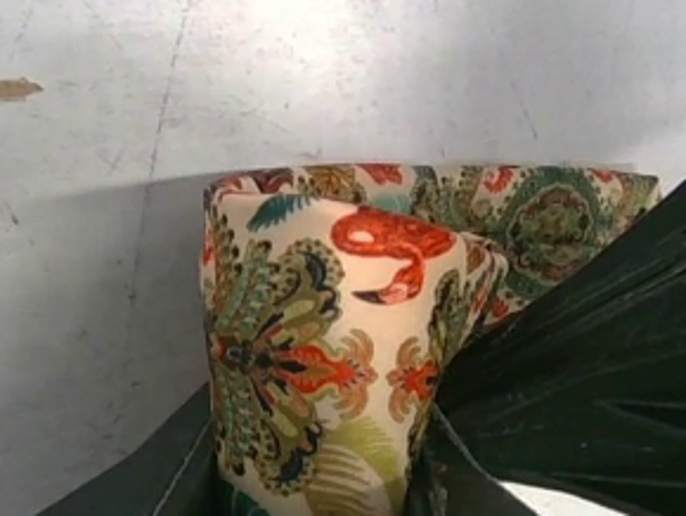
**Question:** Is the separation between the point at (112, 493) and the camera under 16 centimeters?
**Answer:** yes

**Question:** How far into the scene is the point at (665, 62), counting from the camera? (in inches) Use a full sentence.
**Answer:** The point at (665, 62) lies at roughly 10.4 inches from the camera.

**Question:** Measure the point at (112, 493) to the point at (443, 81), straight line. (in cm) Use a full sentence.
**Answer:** The point at (112, 493) and the point at (443, 81) are 12.8 centimeters apart.

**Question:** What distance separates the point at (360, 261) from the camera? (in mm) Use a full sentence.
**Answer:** The range from the camera to the point at (360, 261) is 101 millimeters.

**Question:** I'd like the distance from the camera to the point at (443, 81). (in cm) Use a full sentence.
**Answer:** Measured from the camera, the point at (443, 81) is 19.9 centimeters away.

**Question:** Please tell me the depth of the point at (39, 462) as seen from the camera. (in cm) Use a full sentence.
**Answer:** In camera coordinates, the point at (39, 462) has a depth of 14.2 centimeters.

